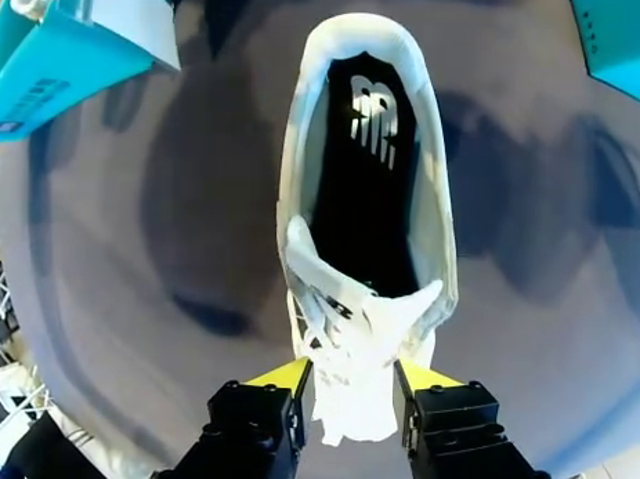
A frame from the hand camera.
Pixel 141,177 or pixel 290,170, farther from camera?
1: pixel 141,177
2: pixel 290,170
1: pixel 141,177
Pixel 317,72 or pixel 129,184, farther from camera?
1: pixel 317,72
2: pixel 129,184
2: pixel 129,184
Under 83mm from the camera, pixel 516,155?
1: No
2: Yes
1: No
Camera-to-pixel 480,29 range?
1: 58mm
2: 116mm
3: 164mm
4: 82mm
3: 164mm
